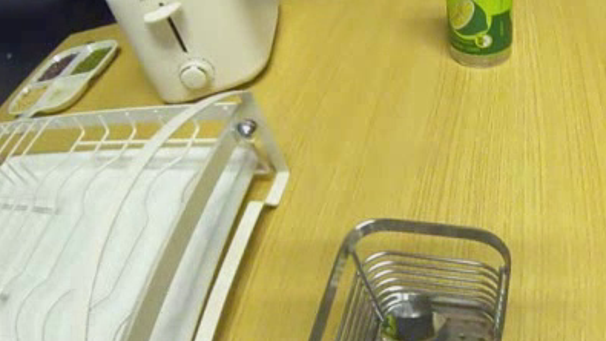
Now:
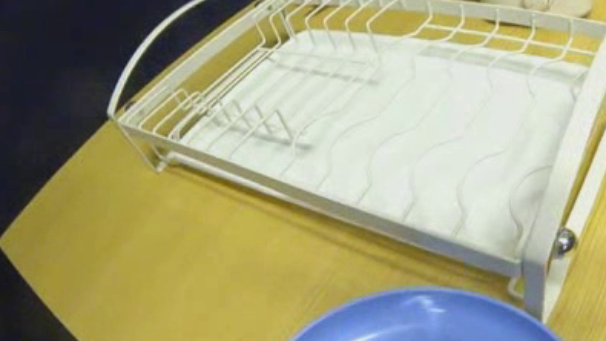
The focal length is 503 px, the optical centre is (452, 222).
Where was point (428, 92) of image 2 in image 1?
[92, 209]
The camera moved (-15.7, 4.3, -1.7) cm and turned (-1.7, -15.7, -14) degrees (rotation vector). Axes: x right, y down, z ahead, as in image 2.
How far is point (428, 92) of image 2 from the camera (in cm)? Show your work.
Same point in image 1: (92, 209)
Lens distortion: too large to triangulate
Estimated depth ≈ 40.6 cm
